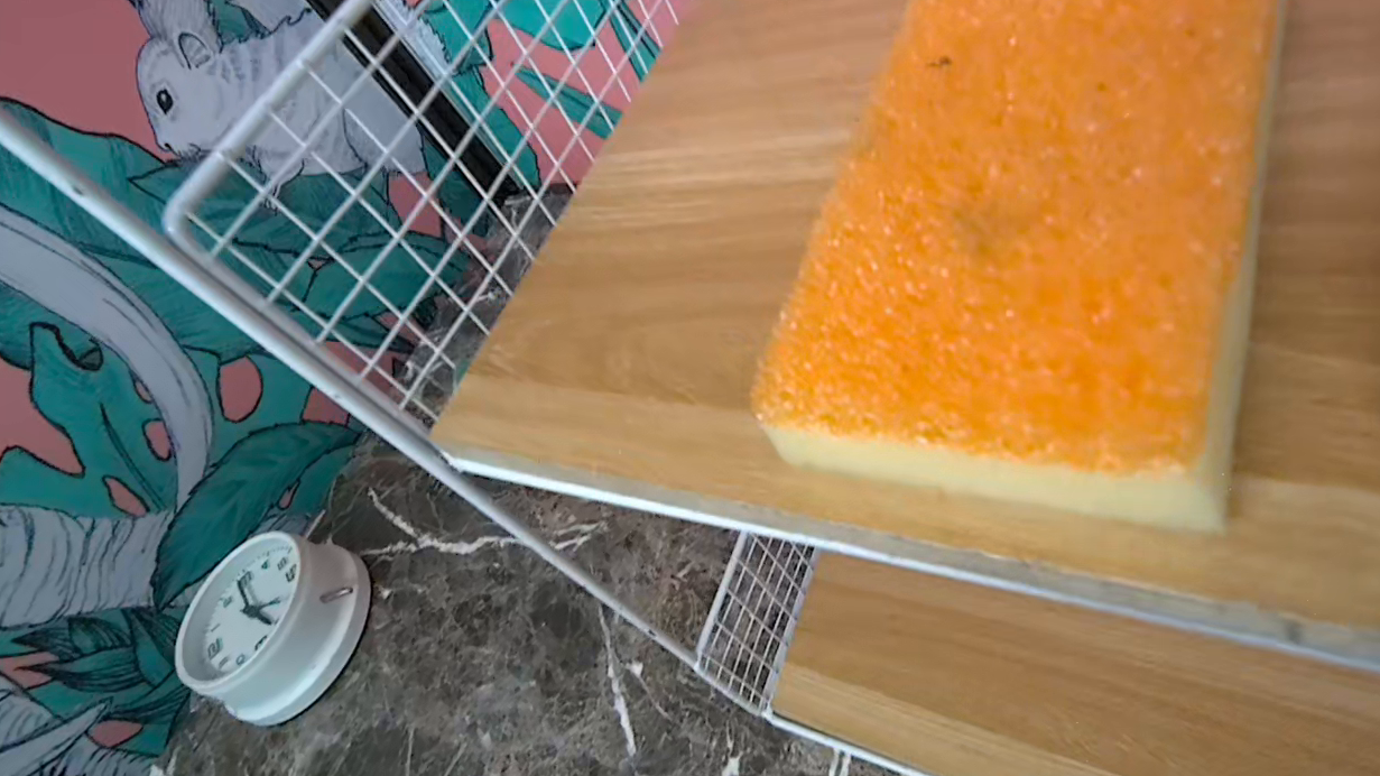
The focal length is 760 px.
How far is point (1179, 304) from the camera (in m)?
0.100
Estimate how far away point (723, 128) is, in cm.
20.8
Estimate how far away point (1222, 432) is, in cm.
9.7
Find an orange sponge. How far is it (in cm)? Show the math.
Pixel: (1025, 196)
Opposite edges: (843, 162), (1257, 208)
Apparent size = √((1257 - 843)² + (208 - 162)²) = 417 px
Actual size ≈ 6.8 cm
Distance from the camera = focal length × actual size / apparent size = 760 × 6.8 / 417 = 12.4 cm
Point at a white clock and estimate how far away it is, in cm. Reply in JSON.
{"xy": [274, 628], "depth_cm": 48.7}
